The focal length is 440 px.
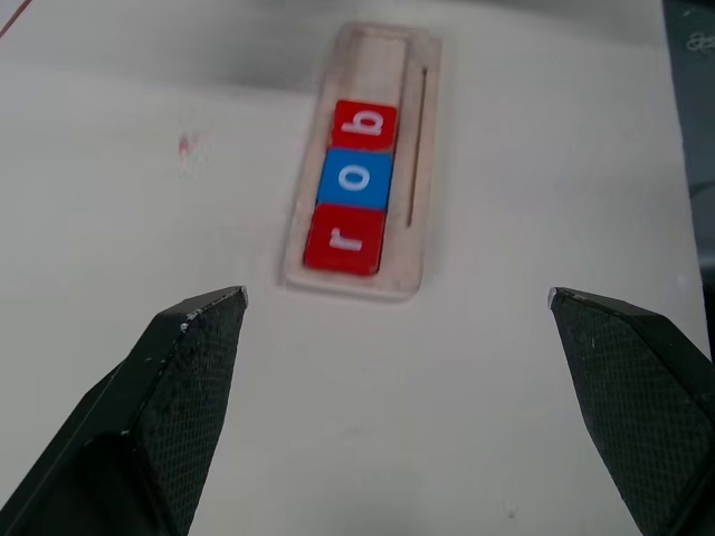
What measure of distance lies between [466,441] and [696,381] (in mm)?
108

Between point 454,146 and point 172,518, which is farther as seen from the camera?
point 454,146

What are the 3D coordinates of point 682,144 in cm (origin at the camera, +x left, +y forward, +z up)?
(-16.9, 22.8, 6.6)

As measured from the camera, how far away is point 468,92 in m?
0.236

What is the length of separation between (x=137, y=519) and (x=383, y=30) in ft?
0.842

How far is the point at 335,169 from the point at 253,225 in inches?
1.76

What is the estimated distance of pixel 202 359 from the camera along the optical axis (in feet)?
0.252

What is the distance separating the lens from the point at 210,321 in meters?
0.081

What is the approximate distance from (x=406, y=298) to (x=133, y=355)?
0.129 meters

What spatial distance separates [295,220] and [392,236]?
43mm

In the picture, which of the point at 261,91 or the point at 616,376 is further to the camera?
the point at 261,91

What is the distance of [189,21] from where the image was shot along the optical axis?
0.797ft

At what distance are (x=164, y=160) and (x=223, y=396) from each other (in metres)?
0.154

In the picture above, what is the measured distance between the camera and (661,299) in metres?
0.189

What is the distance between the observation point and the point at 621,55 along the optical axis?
25.5 centimetres

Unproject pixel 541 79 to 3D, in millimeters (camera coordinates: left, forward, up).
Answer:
(-101, 243, 106)

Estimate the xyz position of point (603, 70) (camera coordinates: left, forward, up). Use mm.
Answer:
(-140, 248, 114)

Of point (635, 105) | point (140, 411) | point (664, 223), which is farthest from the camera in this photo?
point (635, 105)

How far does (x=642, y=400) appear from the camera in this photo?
71 millimetres

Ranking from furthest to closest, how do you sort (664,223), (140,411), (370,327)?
(664,223)
(370,327)
(140,411)

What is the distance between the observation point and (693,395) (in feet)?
0.201

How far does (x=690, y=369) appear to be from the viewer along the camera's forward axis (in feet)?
0.213

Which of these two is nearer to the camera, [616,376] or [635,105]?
[616,376]
